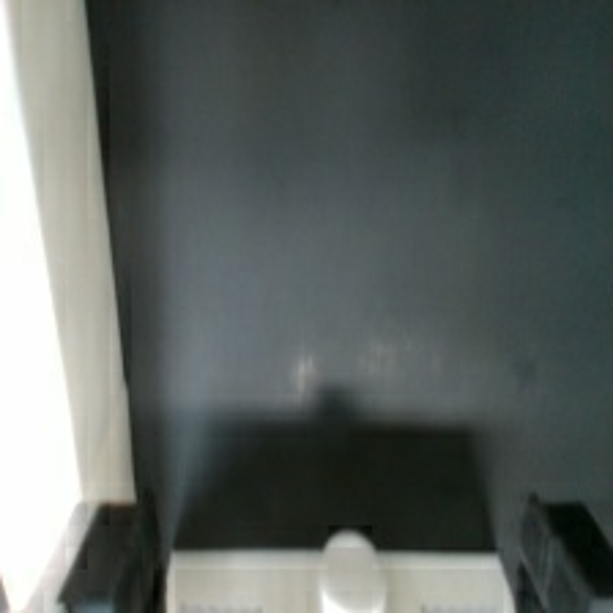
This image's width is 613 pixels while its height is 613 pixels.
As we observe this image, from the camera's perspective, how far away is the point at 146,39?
0.332ft

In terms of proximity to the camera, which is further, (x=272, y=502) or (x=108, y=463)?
(x=272, y=502)

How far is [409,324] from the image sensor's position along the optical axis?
12.5 cm

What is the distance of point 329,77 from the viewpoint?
4.15 inches

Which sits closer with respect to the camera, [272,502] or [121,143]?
[121,143]

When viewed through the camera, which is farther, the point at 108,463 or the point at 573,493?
the point at 573,493

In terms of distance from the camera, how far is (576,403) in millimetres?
135

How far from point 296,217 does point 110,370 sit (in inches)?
2.19

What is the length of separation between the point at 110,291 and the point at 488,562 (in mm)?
131

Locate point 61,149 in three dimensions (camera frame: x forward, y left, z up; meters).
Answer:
(0.093, 0.054, 0.018)

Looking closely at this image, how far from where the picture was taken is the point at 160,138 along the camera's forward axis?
0.107 meters

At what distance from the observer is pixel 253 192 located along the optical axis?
0.112m

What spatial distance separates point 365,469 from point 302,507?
2.2 centimetres

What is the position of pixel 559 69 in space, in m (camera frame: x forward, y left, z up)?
(0.108, -0.062, 0.032)

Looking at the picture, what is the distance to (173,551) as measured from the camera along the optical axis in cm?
14.3

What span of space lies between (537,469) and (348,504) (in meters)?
0.062

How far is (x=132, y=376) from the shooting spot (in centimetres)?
12.5

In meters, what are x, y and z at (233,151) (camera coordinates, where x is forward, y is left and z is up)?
(0.109, 0.019, 0.021)

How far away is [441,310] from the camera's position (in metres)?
0.124

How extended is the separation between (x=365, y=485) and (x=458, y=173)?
62mm

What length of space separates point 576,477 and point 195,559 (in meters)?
0.126
